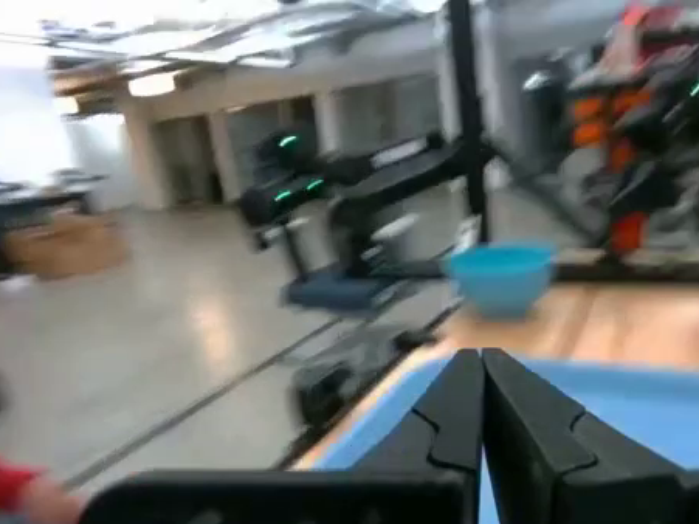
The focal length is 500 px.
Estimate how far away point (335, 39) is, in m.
5.063
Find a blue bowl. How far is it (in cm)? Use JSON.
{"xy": [499, 273], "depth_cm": 61.0}
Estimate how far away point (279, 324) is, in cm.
316.1
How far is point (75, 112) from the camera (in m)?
4.934
